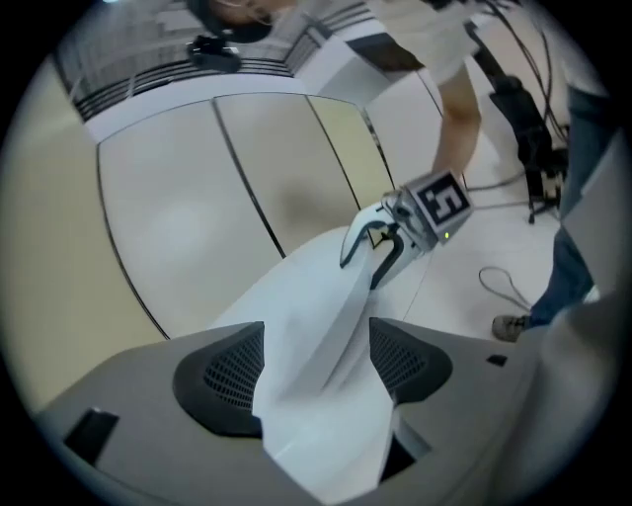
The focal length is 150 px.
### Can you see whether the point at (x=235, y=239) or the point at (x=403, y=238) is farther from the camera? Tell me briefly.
The point at (x=235, y=239), it's more distant.

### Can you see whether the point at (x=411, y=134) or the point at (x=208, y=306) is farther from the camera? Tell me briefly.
The point at (x=411, y=134), it's more distant.

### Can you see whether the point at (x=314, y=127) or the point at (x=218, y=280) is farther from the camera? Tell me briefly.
The point at (x=314, y=127), it's more distant.

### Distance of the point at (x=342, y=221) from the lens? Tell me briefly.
It's roughly 1.287 m from the lens.

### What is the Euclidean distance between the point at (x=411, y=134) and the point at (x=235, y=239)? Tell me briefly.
Estimated: 2.089 m.

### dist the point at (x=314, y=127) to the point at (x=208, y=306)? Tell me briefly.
Somewhere around 1.611 m.

